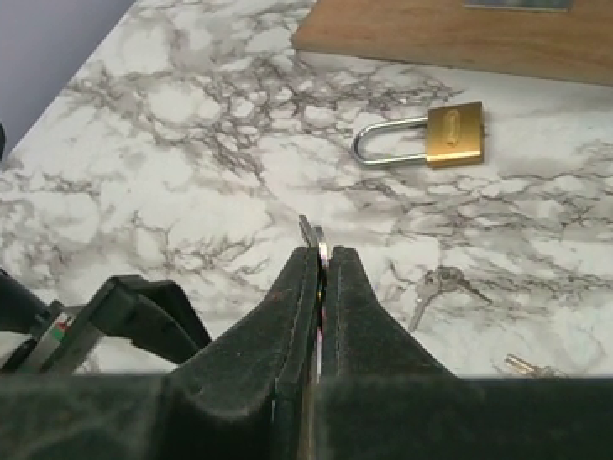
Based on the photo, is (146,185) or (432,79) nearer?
(432,79)

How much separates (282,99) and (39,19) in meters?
0.39

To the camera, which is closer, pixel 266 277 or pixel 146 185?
pixel 266 277

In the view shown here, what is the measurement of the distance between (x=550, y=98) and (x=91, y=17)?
0.64 meters

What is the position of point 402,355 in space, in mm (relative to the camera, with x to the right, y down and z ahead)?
(13, 16, 87)

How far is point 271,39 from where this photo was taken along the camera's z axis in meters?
0.71

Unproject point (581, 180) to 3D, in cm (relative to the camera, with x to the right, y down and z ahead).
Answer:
(20.2, -3.6, 46.9)

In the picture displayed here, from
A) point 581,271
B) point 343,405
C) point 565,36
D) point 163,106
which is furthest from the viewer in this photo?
point 163,106

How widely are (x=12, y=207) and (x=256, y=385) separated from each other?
730 mm

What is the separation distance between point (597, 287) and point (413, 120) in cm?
21.5

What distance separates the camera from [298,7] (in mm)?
724

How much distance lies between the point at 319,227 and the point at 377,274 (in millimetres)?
69

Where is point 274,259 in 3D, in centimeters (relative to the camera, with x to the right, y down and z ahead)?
(-2.5, 2.3, 55.0)

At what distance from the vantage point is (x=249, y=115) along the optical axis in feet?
2.16

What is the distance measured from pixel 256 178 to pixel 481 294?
0.24 meters

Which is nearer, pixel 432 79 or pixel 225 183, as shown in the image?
pixel 432 79

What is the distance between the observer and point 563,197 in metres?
0.47

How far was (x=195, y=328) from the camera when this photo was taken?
0.39m

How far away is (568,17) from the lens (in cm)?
53.8

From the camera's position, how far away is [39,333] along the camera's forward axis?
0.31m

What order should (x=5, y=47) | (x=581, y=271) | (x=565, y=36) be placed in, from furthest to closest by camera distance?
1. (x=5, y=47)
2. (x=565, y=36)
3. (x=581, y=271)

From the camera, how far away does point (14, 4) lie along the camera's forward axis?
2.649 ft

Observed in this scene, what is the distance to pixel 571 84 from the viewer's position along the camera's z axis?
1.694 ft
